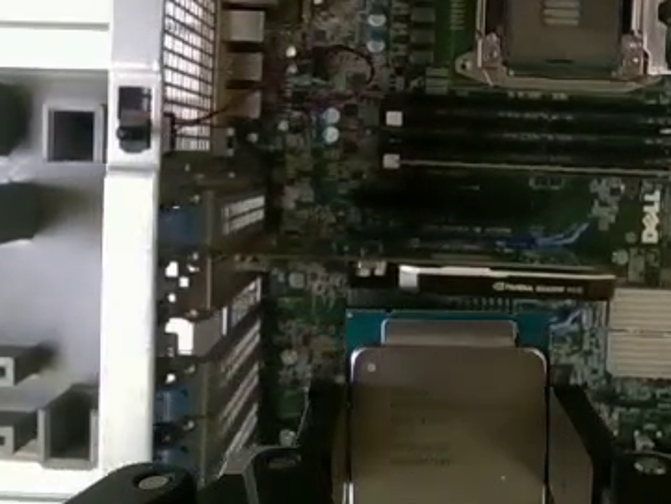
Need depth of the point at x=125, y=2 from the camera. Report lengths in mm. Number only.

218

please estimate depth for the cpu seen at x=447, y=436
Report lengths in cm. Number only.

16

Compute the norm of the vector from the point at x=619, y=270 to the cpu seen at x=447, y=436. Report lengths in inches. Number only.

9

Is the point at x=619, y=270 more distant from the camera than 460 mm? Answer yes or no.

No

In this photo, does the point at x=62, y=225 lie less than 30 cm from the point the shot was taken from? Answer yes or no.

No

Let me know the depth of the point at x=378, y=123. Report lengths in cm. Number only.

36

